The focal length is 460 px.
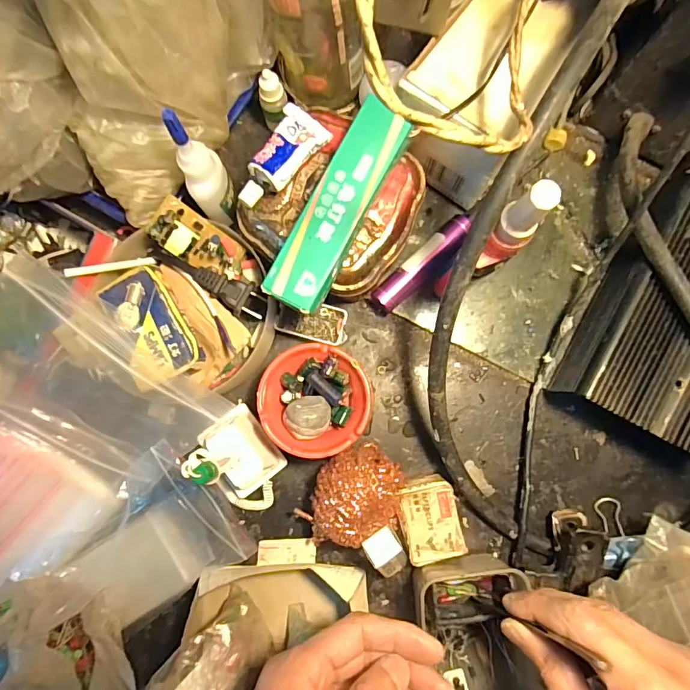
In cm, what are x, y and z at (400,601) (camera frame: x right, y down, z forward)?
(4.2, 19.4, 34.9)

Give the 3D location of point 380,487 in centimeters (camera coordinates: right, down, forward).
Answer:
(2.4, 9.6, 31.1)

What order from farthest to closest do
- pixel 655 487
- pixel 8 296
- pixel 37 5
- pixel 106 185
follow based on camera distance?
pixel 655 487
pixel 106 185
pixel 8 296
pixel 37 5

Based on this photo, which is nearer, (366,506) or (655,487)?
(366,506)

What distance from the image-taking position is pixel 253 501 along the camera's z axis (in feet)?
1.136

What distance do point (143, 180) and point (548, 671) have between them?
38.3cm

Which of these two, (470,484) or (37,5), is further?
(470,484)

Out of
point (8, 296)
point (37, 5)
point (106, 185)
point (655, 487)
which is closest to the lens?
point (37, 5)

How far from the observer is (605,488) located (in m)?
0.358

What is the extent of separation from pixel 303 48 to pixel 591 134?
0.784 feet

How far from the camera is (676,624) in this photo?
1.005 feet

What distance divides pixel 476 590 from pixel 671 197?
1.007 feet

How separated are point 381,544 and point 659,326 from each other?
0.772 feet

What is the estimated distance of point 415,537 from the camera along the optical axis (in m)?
0.333

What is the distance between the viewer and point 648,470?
35.8cm

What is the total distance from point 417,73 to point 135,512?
1.166 feet

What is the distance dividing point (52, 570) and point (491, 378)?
1.143 ft

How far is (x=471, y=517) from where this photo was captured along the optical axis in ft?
1.166

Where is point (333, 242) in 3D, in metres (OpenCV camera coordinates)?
(-0.007, -0.064, 0.286)

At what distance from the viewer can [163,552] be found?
0.340 metres

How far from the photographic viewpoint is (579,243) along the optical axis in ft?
1.216

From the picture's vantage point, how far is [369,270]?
0.321 meters

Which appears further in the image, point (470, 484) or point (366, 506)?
point (470, 484)
